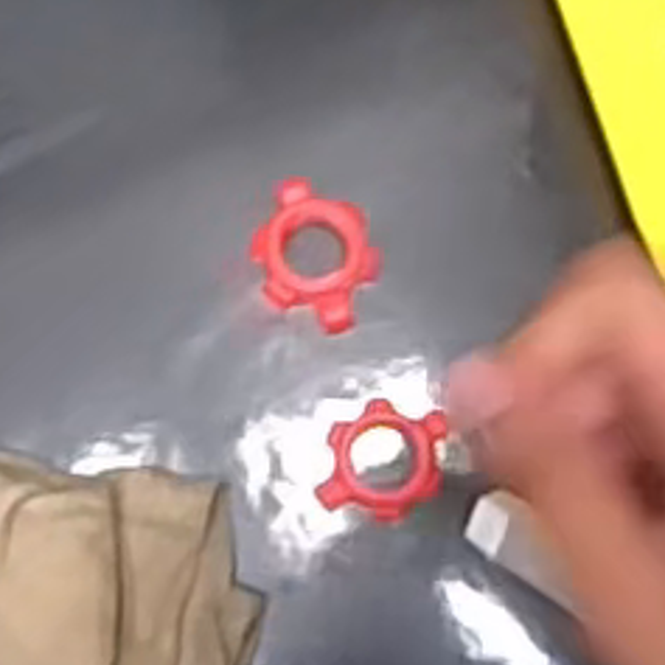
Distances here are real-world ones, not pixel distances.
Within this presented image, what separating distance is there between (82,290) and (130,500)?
171 mm

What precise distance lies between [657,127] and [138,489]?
8.56 inches

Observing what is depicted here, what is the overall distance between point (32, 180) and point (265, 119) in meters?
0.10

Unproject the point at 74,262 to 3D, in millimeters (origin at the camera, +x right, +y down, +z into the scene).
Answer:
(-107, -29, 717)

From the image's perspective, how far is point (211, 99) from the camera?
0.71 m

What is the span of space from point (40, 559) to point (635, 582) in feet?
0.96

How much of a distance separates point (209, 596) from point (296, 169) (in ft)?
0.70

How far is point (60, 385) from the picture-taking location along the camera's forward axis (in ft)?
2.38

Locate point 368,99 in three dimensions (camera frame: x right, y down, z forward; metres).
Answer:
(0.015, -0.096, 0.701)

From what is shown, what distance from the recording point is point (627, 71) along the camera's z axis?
0.59m

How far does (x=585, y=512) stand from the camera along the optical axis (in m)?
0.30

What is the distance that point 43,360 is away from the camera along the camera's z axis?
72.2 cm

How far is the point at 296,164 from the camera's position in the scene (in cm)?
71.4

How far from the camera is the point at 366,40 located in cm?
69.4

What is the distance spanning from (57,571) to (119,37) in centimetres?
24.9

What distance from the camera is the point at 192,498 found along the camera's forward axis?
57.5 cm

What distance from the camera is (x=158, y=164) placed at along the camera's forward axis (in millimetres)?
715

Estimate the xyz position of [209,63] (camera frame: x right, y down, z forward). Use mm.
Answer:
(-51, -111, 705)
